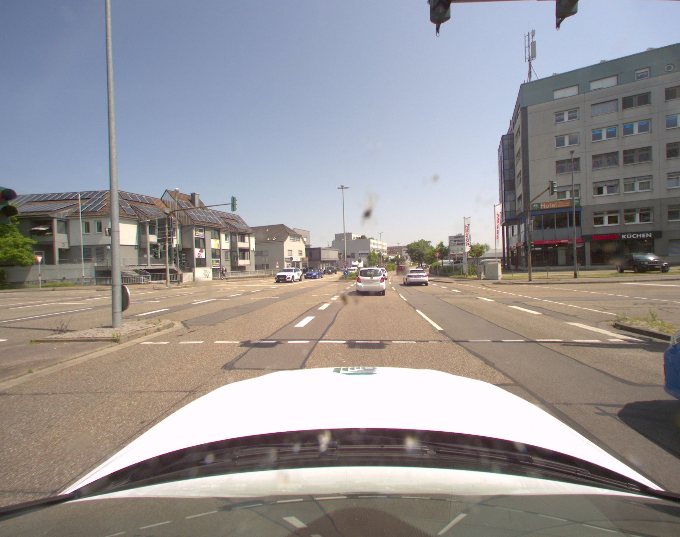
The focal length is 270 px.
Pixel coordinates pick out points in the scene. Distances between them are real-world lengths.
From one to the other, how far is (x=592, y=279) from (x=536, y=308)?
604 inches

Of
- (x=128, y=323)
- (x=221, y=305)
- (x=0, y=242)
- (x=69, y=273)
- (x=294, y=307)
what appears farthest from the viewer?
(x=69, y=273)

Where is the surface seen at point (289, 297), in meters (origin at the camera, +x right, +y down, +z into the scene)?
(-2.69, 1.50, 14.43)

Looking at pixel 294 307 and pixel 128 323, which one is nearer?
pixel 128 323

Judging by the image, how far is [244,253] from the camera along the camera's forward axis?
166 feet

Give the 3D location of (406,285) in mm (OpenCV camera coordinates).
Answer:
(5594, 1384, 22309)

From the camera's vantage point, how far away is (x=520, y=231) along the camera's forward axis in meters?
35.6

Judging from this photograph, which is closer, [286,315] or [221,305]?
[286,315]

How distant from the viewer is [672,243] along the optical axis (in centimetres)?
2669

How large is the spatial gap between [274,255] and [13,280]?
3875cm

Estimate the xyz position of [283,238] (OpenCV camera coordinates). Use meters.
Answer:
(-13.35, -6.90, 63.66)

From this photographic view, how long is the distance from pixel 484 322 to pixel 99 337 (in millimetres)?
9157

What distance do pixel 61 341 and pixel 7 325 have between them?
442 cm

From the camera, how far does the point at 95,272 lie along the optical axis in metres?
30.2

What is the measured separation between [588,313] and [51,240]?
150ft

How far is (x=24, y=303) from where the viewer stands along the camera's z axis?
14.1 metres

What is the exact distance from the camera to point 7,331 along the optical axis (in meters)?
7.29

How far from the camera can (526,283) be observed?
1994 centimetres

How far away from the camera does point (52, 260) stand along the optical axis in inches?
1277

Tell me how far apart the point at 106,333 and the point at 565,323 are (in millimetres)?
11168

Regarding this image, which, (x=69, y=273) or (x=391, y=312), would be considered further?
(x=69, y=273)

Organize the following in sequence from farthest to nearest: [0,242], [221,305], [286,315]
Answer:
1. [0,242]
2. [221,305]
3. [286,315]

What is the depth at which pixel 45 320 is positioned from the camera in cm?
883
